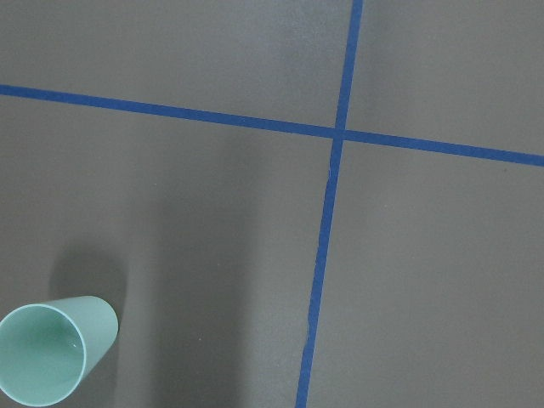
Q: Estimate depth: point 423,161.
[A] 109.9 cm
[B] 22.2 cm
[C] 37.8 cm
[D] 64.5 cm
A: [C]
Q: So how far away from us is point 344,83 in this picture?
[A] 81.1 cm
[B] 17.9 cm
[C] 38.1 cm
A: [C]
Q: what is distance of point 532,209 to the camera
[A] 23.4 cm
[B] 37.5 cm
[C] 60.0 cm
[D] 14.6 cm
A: [B]
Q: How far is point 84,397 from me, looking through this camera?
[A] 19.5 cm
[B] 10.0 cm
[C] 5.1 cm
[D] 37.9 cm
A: [D]
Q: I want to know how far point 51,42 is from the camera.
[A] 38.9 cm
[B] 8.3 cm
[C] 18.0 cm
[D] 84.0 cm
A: [A]
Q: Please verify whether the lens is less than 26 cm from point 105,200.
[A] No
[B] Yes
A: [A]
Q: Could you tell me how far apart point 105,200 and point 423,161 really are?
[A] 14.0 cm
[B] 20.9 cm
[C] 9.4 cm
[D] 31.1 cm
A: [D]
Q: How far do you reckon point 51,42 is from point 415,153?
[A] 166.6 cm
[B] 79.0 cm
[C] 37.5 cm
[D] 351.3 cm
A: [C]
